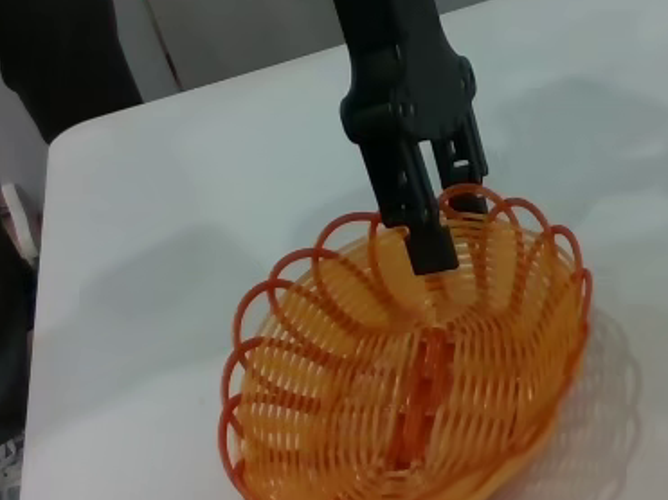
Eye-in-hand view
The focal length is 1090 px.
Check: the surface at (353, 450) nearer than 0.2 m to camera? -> Nope
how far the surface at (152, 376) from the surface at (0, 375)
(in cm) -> 104.4 cm
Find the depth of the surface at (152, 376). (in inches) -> 20.0 in
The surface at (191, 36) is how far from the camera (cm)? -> 193.8 cm
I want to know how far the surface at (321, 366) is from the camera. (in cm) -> 44.4 cm
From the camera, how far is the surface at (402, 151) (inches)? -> 16.3 in
